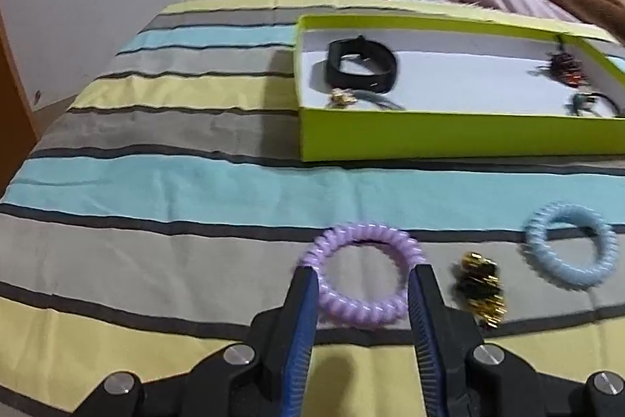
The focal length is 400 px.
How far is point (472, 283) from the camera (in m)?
0.163
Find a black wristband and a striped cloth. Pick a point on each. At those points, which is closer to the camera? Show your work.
Black wristband: pixel (365, 48), depth ~ 30.8 cm
Striped cloth: pixel (161, 218), depth ~ 18.1 cm
Compare the depths: 18.1 < 30.8
Closer to the camera: striped cloth
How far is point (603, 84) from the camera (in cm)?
32.0
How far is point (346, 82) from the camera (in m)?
0.269
